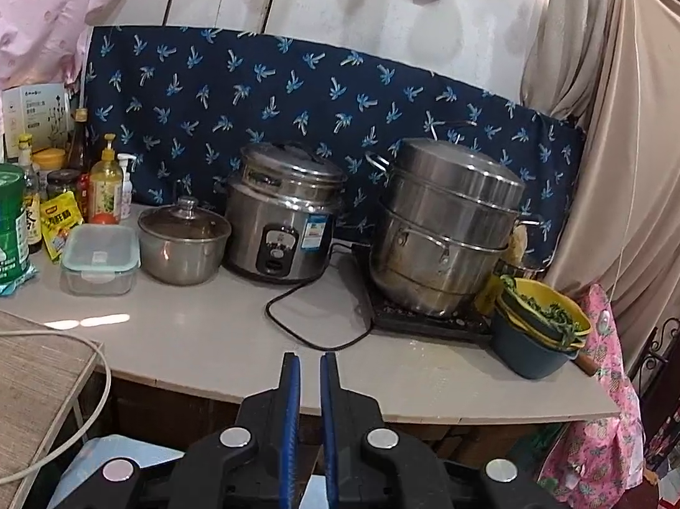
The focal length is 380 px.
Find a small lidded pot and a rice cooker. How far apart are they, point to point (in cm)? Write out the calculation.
Small lidded pot: at (183, 246), depth ~ 67.4 cm
Rice cooker: at (283, 220), depth ~ 72.3 cm
Gap across the image ~ 18.7 cm
Depth gap = 72.3 - 67.4 = 4.9 cm
Total distance = sqrt(gap across the image**2 + depth gap**2) = sqrt(18.7**2 + 4.9**2) = 19.3 cm
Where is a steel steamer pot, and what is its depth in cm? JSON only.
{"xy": [445, 227], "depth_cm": 65.4}
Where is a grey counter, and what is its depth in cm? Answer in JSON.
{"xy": [209, 339], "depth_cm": 59.5}
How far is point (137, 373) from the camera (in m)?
0.485
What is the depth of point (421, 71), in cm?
85.5
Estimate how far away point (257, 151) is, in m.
0.719
